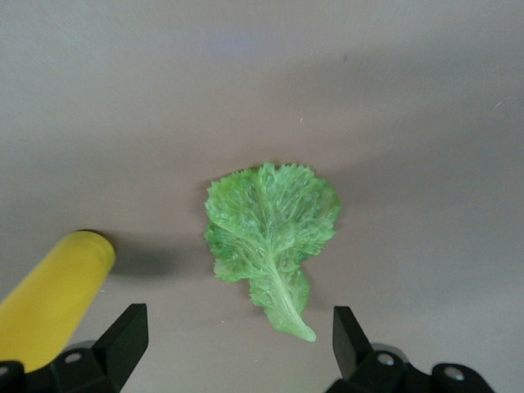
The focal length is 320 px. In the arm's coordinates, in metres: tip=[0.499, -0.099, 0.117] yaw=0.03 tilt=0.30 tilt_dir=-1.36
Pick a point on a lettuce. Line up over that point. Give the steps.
Lettuce: at (272, 214)
Where the gripper would land: (241, 223)
Offset right in the image ≈ 0.024 m
Offset up in the image ≈ 0.004 m
Image right, in the arm's axes = (cos(yaw), sin(yaw)) = (cos(0.03), sin(0.03)) = (1.000, 0.030)
Image up, in the arm's axes = (-sin(yaw), cos(yaw)) = (-0.030, 1.000)
Move = offset right · image right + offset up · image up = 0.024 · (1.000, 0.030) + 0.004 · (-0.030, 1.000) = (0.024, 0.005) m
New position = tip + move = (0.499, -0.099) + (0.024, 0.005) = (0.523, -0.094) m
Length of the move = √(0.024² + 0.005²) = 0.025 m
Lined up to begin with (within 0.02 m)? 0.025 ≥ 0.02, so no
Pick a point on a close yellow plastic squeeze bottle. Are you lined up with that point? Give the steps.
Close yellow plastic squeeze bottle: at (42, 311)
Where the gripper would land: (241, 223)
Offset right in the image ≈ -0.122 m
Offset up in the image ≈ -0.017 m
Image right, in the arm's axes = (cos(yaw), sin(yaw)) = (cos(0.03), sin(0.03)) = (1.000, 0.030)
Image up, in the arm's axes = (-sin(yaw), cos(yaw)) = (-0.030, 1.000)
Move = offset right · image right + offset up · image up = -0.122 · (1.000, 0.030) + (-0.017) · (-0.030, 1.000) = (-0.121, -0.021) m
New position = tip + move = (0.499, -0.099) + (-0.121, -0.021) = (0.378, -0.120) m
Length of the move = √((-0.121)² + (-0.021)²) = 0.123 m
Lined up (within 0.02 m)? 0.123 ≥ 0.02, so no
